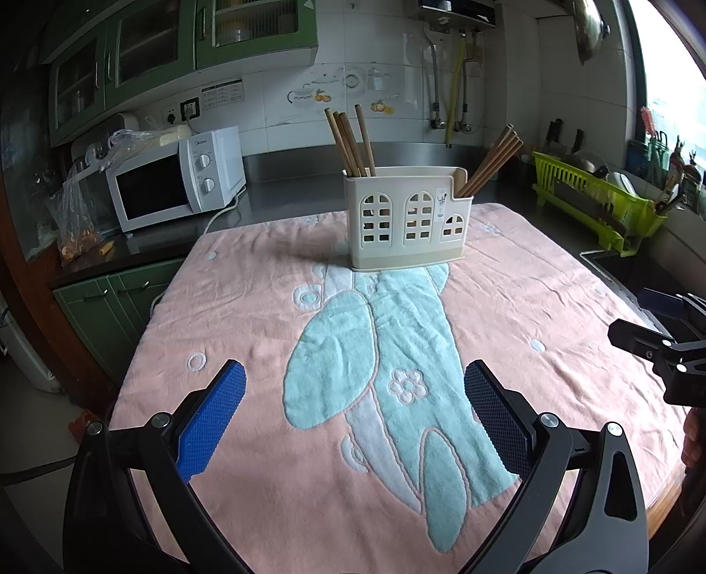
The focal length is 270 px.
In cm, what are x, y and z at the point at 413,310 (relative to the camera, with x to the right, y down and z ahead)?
(7.2, 3.1, 33.4)

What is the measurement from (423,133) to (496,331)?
1.040 m

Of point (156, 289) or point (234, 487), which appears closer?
point (234, 487)

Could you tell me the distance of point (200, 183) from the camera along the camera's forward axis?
2.172ft

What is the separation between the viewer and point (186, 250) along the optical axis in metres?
0.596

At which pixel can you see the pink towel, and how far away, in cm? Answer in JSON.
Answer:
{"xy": [247, 318], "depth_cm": 33.0}

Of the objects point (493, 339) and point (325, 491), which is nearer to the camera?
point (325, 491)

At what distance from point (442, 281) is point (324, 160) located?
2.796 ft

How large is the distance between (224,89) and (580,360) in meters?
1.285

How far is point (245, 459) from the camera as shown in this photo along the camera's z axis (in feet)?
0.598

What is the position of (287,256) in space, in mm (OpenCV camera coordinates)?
(-116, -49, 455)

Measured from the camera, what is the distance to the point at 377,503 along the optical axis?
15.7cm

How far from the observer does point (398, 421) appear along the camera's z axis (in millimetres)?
217

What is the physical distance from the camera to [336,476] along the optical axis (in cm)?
17.7

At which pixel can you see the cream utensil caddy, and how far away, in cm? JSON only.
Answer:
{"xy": [408, 216], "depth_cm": 36.8}

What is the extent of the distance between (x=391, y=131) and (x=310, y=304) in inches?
38.07

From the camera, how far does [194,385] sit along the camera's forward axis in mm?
241

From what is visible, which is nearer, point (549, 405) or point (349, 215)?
point (549, 405)

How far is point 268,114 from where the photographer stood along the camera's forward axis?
88.2cm
